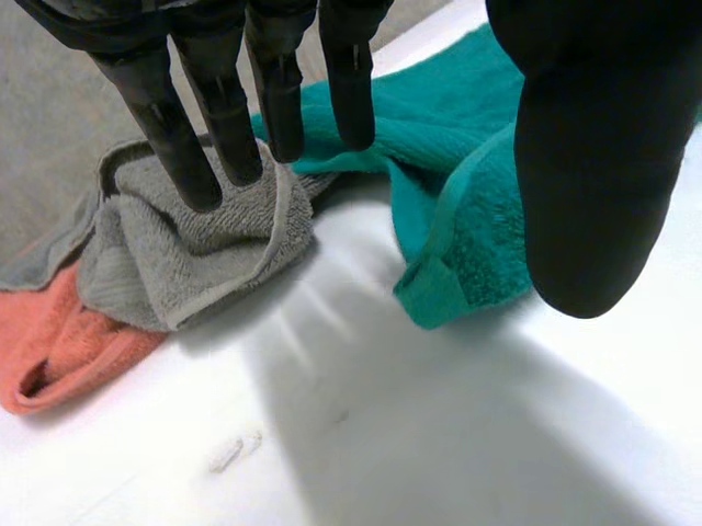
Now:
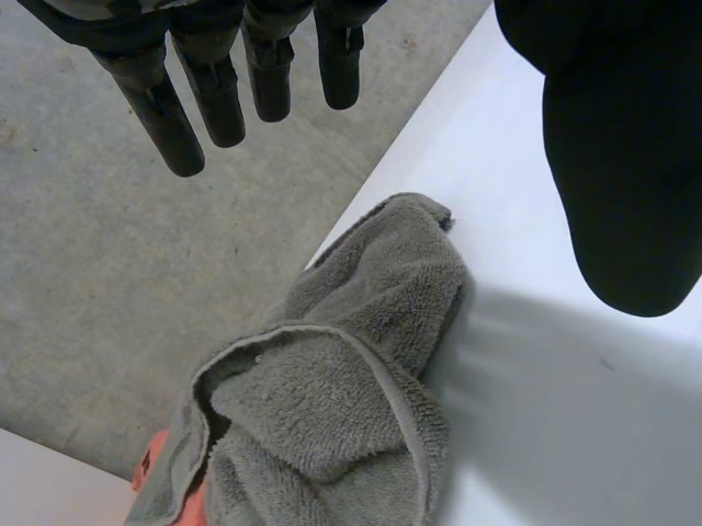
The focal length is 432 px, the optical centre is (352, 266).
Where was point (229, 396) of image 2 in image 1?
[136, 165]
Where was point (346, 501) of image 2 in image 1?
[208, 266]
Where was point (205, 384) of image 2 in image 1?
[115, 162]
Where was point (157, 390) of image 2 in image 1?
[50, 203]
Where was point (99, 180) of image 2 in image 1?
out of view
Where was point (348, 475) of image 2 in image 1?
[216, 252]
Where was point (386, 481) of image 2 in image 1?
[245, 258]
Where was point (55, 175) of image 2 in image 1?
out of view
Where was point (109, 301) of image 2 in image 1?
[24, 94]
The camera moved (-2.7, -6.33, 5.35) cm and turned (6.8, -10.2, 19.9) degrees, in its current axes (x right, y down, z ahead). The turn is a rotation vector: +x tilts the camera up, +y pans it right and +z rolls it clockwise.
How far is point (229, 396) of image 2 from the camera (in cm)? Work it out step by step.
Same point in image 1: (136, 165)
Lens distortion: small
Without the rotation = (136, 165) rotated by (-6.8, 10.2, -19.9) degrees = (215, 282)
Parallax in y = 282 − 396 = -114 px
Pixels from centre = 282 − 266 = 16 px
Depth = (focal length × move down − pixels from centre × move ahead) / parallax = (432 × (-6.33) − 16 × 5.35) / (-114) = (-2734.56 − 85.6) / (-114) = -2820.16 / (-114) = 24.7 cm
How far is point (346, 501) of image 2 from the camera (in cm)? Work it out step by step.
Same point in image 1: (208, 266)
Lens distortion: small
Without the rotation = (208, 266) rotated by (-6.8, 10.2, -19.9) degrees = (304, 350)
Parallax in y = 350 − 501 = -151 px
Pixels from centre = 350 − 266 = 84 px
Depth = (focal length × move down − pixels from centre × move ahead) / parallax = (432 × (-6.33) − 84 × 5.35) / (-151) = (-2734.56 − 449.4) / (-151) = -3183.96 / (-151) = 21.1 cm
